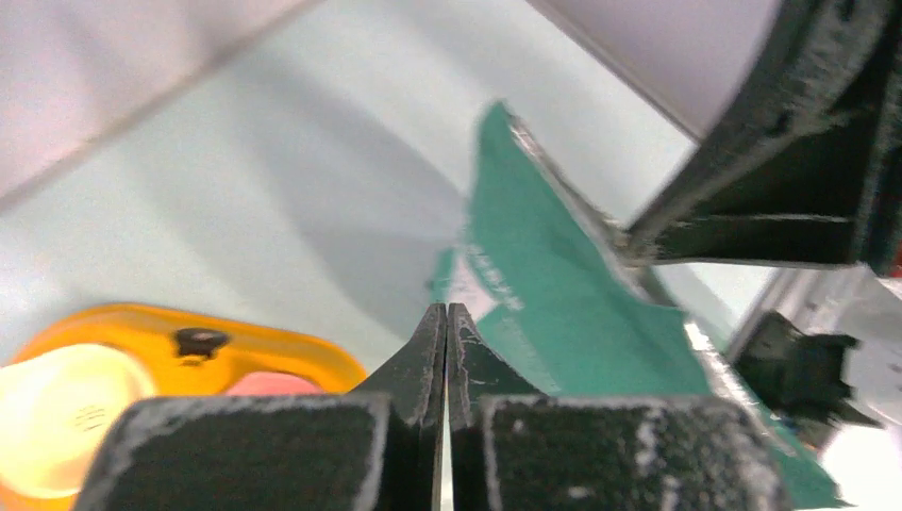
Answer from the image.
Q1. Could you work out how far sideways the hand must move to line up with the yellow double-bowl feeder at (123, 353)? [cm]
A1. 30.5cm left

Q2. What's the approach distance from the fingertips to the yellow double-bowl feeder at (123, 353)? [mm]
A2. 118mm

